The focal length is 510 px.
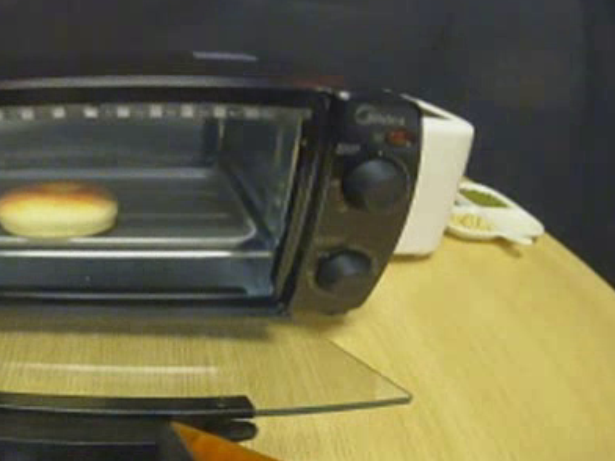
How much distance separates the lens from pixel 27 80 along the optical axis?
0.231m

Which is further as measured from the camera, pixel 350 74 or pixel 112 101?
pixel 350 74

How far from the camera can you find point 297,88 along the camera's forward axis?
269mm

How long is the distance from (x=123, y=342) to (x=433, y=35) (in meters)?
0.796

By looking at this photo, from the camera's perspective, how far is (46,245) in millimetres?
278

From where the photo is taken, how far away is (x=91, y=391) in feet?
0.846

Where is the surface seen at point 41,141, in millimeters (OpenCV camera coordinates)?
(-231, -95, 407)

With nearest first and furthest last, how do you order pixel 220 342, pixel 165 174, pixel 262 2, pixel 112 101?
1. pixel 112 101
2. pixel 220 342
3. pixel 165 174
4. pixel 262 2

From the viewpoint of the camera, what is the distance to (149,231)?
1.009 feet

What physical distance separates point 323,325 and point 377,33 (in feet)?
2.084

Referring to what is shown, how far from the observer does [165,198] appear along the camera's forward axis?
14.43 inches

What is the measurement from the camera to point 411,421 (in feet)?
0.950

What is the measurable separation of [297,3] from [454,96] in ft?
1.148

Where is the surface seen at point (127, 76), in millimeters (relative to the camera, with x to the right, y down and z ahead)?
(-88, -95, 248)

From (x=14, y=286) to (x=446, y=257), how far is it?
387 millimetres

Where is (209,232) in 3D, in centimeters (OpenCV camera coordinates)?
(-6.1, 0.2, 31.8)

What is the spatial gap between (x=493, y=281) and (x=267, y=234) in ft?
0.852

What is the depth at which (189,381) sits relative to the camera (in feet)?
0.930

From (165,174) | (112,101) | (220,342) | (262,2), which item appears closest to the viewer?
(112,101)

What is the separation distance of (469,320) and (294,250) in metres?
0.186

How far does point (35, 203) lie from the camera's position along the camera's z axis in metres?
0.274

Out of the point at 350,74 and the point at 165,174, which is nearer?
the point at 165,174

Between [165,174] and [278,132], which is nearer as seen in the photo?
[278,132]
